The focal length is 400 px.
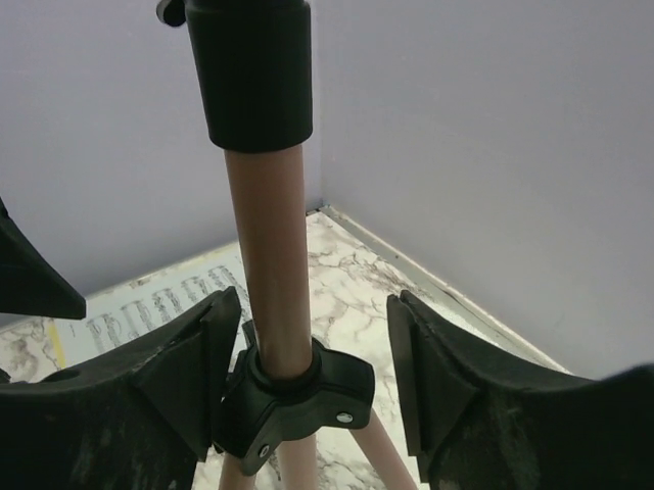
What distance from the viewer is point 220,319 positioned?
0.433ft

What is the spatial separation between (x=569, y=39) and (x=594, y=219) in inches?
7.02

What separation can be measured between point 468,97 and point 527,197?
14.0 cm

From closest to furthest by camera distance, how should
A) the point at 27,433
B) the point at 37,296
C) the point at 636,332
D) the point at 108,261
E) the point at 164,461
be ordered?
1. the point at 27,433
2. the point at 164,461
3. the point at 37,296
4. the point at 636,332
5. the point at 108,261

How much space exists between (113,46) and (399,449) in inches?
23.83

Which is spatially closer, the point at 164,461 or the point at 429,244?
the point at 164,461

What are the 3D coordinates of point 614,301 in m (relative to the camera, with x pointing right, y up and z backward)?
(0.307, -0.058, -0.427)

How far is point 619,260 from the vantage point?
406mm

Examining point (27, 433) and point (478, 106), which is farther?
point (478, 106)

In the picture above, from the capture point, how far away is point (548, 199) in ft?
1.460

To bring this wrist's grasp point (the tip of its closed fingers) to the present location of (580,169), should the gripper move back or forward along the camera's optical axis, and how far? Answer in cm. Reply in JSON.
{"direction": "forward", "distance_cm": 25.3}

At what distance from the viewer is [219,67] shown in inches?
3.49

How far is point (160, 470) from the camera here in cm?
8.5

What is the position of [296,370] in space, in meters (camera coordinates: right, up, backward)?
(-0.011, -0.042, -0.138)

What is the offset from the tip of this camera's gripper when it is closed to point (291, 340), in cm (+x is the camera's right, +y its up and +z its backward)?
(-0.7, -1.1, 1.9)

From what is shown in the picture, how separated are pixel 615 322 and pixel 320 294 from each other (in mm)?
376

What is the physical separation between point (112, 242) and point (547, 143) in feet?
2.063

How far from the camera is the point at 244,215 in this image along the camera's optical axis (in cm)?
10.9

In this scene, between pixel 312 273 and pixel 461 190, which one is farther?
pixel 312 273

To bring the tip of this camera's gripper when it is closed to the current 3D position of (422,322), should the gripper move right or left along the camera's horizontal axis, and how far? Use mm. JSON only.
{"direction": "right", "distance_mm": 31}

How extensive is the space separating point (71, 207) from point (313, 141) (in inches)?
16.83

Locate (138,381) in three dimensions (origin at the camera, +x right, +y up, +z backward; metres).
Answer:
(-0.036, -0.025, -0.075)

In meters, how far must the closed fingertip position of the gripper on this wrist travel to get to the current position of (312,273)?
0.510

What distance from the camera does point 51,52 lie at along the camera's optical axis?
1.592 ft

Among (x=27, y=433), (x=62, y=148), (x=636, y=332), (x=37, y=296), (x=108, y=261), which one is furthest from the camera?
(x=108, y=261)

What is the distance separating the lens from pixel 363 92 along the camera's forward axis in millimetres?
643

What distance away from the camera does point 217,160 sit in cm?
68.3
